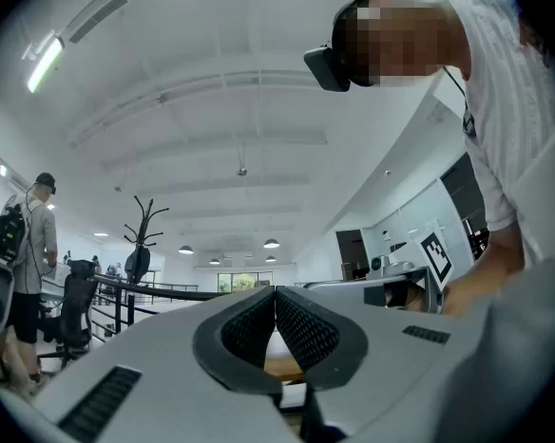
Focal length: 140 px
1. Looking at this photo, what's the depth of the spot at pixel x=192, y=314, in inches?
About 2.5 inches
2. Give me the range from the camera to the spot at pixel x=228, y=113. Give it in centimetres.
About 228.8 centimetres
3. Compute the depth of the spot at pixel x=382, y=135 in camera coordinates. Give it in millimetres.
About 1526 millimetres
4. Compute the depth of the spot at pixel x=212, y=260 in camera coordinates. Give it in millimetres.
About 6965 millimetres
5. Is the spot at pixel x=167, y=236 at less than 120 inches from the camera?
Nope
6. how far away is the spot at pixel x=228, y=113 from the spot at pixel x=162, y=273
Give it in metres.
About 6.673 metres
